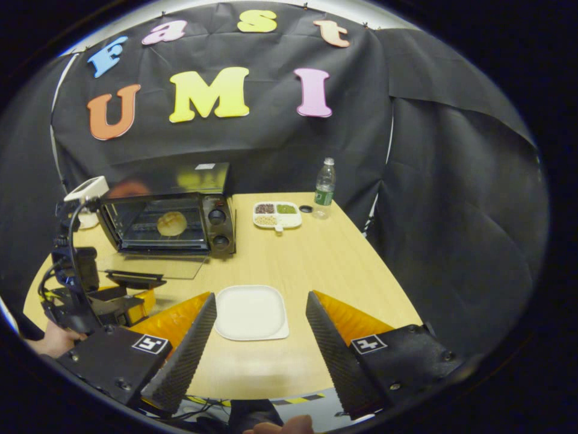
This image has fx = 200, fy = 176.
What is the distance between the camera and the white plate at (250,312)? about 0.323 meters
Work out how far point (287,302) is from the camera's viewpoint. about 0.354 meters
Is point (273,244) farther from the camera than point (164,126), or is it the other way around? point (164,126)
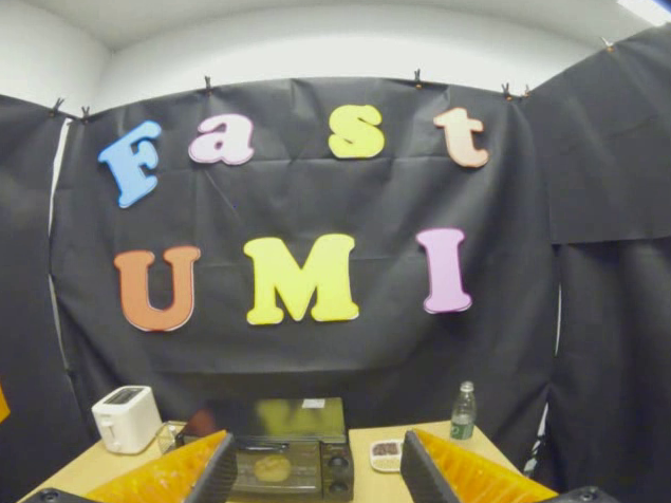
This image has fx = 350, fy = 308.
What is the distance between the camera and the divided dish at (386,454)? about 0.680 meters
Work out how far the white toaster at (126,418) is from the camera's viewpoint. about 0.624 meters
Is the black electric oven at (289,464) farther from the camera than point (446,112), or is it the other way around? point (446,112)
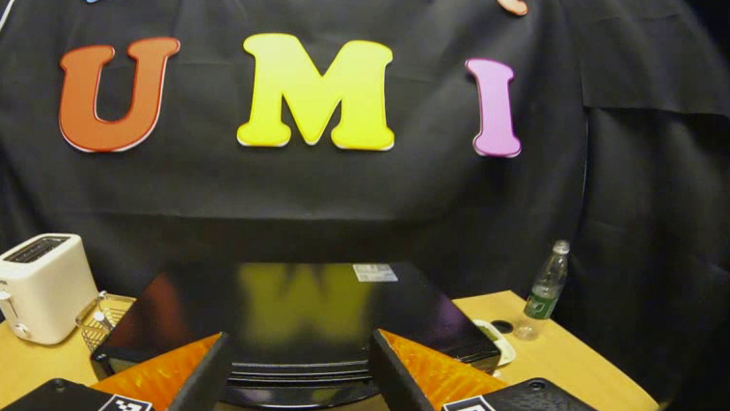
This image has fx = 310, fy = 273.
What is the distance between the camera and the black electric oven at (292,306)? about 0.262 meters
Work out how far point (271,39) is from the camera's viewpoint. about 0.581 meters
Is point (444,19) farther from the camera than point (156,178), or is it the other way around? point (444,19)
